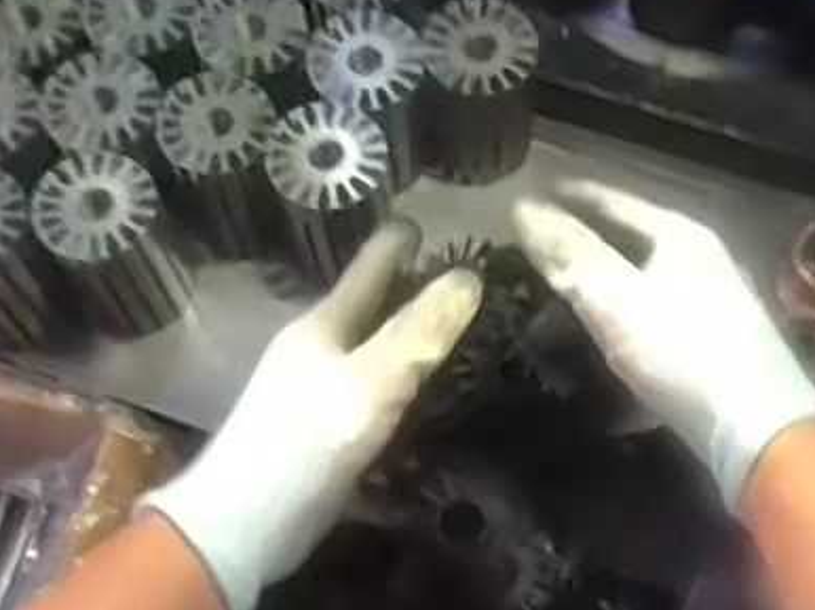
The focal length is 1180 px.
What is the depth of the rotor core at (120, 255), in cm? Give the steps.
Opposite edges: (68, 155), (157, 333)
Physical size: about 9.3 cm
Size in the image = sqrt((157 - 68)^2 + (333 - 155)^2) = 199 px
Distance from the camera = focal length * physical size / size in the image = 1180 * 9.3 / 199 = 55.1 cm
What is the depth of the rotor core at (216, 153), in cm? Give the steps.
Opposite edges: (226, 73), (220, 255)
Physical size: about 8.8 cm
Size in the image = sqrt((226 - 220)^2 + (255 - 73)^2) = 182 px
Distance from the camera = focal length * physical size / size in the image = 1180 * 8.8 / 182 = 57.1 cm
